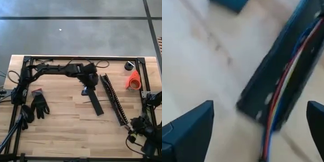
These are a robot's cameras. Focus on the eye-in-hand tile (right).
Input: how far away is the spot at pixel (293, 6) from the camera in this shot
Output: approx. 26.4 centimeters
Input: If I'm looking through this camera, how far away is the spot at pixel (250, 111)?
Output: approx. 21.5 centimeters
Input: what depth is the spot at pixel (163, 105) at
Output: approx. 21.5 centimeters
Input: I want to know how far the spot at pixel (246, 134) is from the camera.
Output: approx. 20.8 centimeters
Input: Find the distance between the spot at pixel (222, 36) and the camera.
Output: approx. 24.5 centimeters
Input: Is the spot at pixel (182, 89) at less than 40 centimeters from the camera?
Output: yes
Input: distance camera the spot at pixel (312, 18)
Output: approx. 25.5 centimeters
